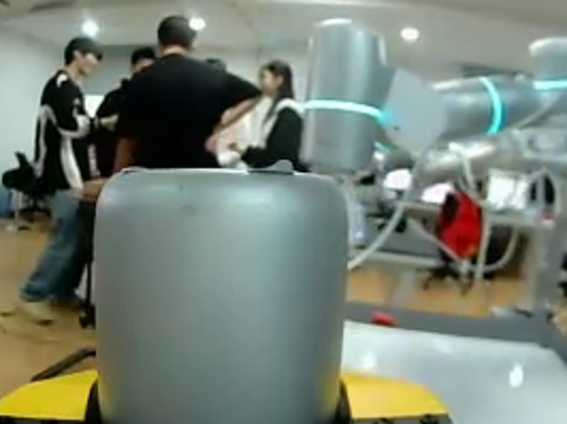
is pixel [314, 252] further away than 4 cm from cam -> yep
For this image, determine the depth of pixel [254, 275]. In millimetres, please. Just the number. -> 75
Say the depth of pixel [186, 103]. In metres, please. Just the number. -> 1.770
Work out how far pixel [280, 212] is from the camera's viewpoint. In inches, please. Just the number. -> 3.0
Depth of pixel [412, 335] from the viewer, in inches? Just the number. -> 28.1
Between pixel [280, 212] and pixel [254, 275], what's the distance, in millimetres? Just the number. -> 12
